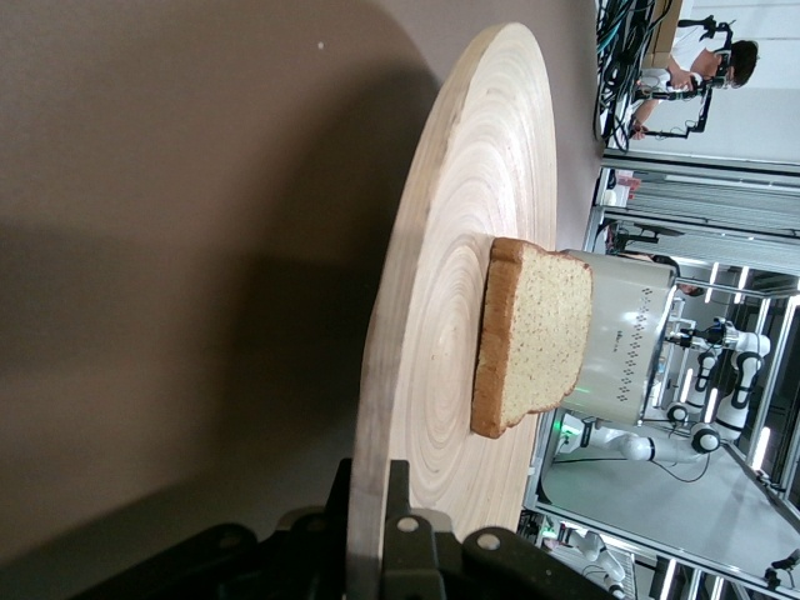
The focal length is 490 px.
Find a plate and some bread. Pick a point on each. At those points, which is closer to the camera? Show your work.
Plate: pixel (463, 250), depth ≈ 23.1 cm
Bread: pixel (536, 331), depth ≈ 29.4 cm
Depths: 23.1 < 29.4
Answer: plate
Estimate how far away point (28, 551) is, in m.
0.100
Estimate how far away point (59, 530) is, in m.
0.106
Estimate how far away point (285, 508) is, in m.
0.190
